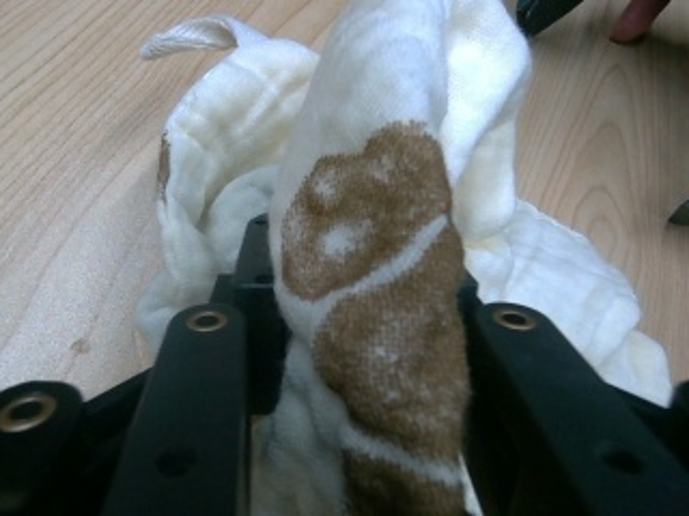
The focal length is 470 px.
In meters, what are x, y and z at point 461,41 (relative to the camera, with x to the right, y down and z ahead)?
(0.022, -0.041, 0.090)

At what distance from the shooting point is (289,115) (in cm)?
11.2

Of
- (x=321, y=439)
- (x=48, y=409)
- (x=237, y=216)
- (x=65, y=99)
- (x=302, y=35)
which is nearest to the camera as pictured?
(x=48, y=409)

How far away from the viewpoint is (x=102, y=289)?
109 millimetres

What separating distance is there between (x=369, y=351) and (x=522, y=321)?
0.092 ft

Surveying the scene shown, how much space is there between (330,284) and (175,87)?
0.11 metres

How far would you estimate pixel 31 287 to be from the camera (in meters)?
0.10

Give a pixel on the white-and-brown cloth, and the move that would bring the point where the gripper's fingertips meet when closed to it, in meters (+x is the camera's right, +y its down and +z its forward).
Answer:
[371, 299], offset (0.004, 0.004, -0.042)

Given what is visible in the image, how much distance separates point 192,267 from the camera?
9.8cm

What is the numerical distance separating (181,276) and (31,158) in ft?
0.21

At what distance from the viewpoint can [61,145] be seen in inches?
4.88

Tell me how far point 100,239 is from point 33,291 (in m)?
0.02

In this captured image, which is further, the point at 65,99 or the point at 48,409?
the point at 65,99

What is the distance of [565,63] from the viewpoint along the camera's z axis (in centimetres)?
20.8

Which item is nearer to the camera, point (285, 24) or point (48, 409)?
point (48, 409)

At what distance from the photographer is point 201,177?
105 mm

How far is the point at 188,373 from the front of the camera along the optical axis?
6.2 centimetres

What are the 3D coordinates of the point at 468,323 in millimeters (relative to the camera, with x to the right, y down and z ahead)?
(20, 11, 80)
